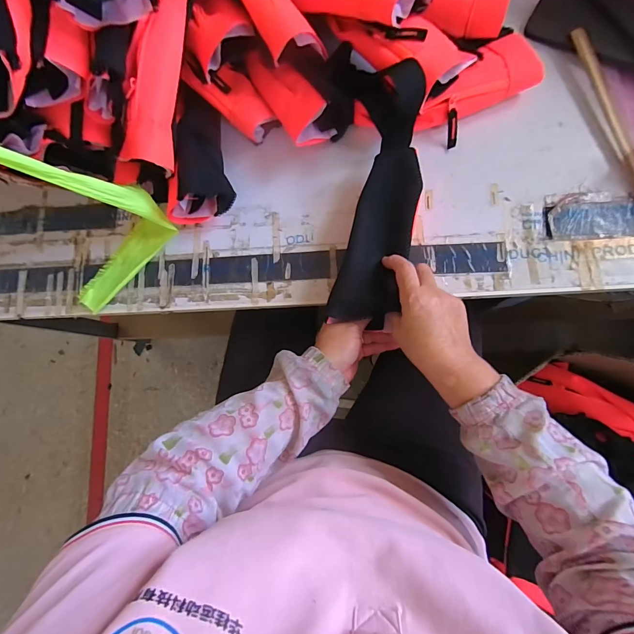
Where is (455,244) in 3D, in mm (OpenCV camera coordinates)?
(178, -94, 455)

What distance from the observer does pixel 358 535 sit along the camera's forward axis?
266 mm

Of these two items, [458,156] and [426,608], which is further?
[458,156]

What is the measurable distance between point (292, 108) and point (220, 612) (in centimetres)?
49.9

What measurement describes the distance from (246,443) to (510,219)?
417mm

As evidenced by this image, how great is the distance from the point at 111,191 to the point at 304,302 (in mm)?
272

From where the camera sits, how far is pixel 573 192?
1.458 feet

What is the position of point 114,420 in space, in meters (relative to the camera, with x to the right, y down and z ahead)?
(-0.735, 0.377, 1.236)

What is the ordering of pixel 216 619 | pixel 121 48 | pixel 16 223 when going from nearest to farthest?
pixel 216 619, pixel 121 48, pixel 16 223

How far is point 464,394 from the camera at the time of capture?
1.116 ft

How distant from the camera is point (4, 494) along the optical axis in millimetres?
1240

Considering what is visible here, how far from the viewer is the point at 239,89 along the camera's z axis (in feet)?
1.542

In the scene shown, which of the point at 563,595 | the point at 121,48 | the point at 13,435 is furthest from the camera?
the point at 13,435

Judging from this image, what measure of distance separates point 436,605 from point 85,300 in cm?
53.2

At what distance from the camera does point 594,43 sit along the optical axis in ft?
1.480

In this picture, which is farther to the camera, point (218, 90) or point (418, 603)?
point (218, 90)

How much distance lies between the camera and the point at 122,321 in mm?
1090

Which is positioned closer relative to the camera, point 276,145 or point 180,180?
point 180,180

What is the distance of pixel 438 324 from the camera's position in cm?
36.0

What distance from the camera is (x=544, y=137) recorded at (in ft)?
1.504

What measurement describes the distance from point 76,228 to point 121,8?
297 millimetres

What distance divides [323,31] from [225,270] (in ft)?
1.073

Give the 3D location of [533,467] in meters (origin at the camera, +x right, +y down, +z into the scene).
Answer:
(0.180, 0.125, 0.295)
